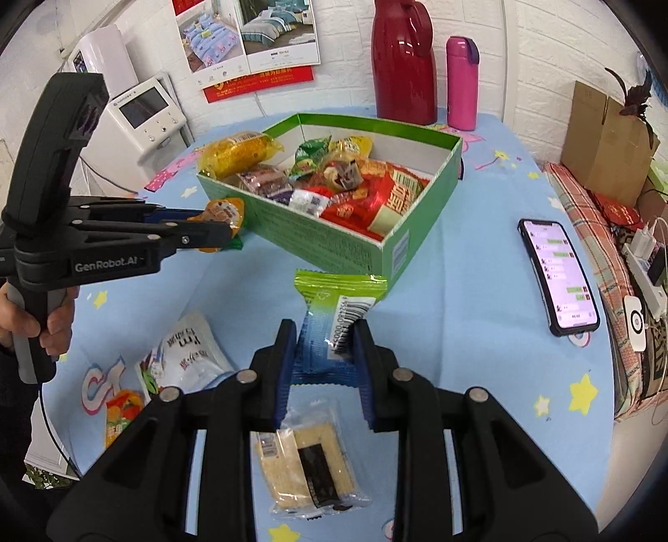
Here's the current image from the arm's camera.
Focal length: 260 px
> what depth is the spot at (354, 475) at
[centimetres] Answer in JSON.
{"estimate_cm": 12.9}
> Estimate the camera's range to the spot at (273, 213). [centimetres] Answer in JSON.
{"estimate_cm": 22.9}
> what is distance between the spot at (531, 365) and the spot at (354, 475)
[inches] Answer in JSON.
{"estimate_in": 6.3}
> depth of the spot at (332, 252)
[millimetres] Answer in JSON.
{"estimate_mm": 210}
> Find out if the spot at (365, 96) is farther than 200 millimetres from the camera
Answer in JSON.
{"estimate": true}
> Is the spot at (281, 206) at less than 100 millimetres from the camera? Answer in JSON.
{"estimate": false}
